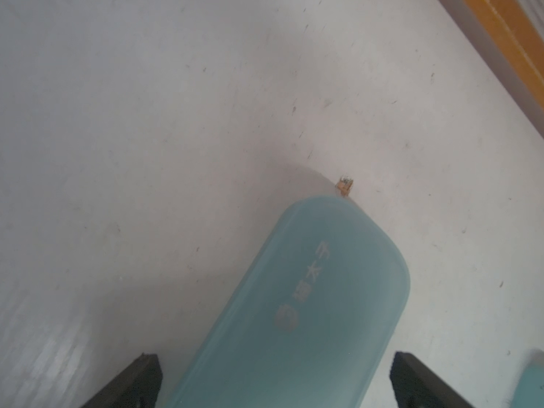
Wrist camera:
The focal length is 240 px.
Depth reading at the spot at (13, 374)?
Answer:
7.6 cm
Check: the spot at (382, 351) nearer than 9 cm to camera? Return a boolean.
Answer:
false
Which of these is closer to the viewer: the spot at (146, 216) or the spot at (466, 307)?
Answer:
the spot at (146, 216)
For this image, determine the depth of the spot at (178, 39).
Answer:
11.0 cm
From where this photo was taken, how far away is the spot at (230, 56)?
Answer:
11.8 cm
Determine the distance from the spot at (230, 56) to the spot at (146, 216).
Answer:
7.9 cm
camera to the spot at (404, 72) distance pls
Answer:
16.0 cm
